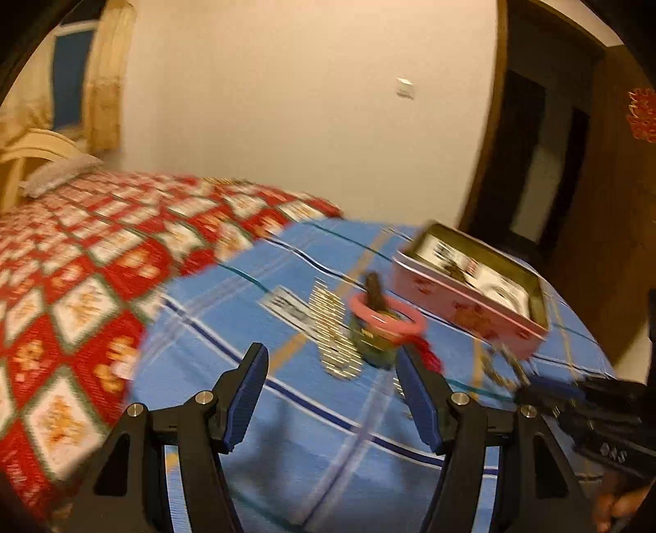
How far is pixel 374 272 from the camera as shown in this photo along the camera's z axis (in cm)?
23.0

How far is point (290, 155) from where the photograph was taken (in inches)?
53.29

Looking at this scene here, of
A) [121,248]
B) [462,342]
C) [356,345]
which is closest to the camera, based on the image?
[356,345]

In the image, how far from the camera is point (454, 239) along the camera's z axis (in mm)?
350

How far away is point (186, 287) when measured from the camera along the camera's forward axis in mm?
200

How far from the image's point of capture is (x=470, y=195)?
1147 mm

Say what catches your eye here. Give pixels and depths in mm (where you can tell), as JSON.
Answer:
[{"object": "pink bangle", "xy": [385, 317]}, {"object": "blue plaid cloth", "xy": [311, 442], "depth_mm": 129}, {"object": "pink tin", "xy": [471, 282]}]

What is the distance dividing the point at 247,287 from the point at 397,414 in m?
0.17

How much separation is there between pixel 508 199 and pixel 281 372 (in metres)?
3.12

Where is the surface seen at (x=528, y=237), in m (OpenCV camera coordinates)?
(2.451, -0.569, 2.385)

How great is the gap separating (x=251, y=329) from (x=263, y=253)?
0.11 meters

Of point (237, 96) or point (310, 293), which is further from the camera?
point (237, 96)

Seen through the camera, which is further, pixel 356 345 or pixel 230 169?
pixel 230 169

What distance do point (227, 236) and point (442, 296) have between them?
27.8 cm

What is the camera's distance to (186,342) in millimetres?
164

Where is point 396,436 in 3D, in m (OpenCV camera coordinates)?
(0.044, 0.101, 0.141)

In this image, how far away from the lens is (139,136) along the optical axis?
1.36 m

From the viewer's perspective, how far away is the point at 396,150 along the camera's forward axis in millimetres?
1164
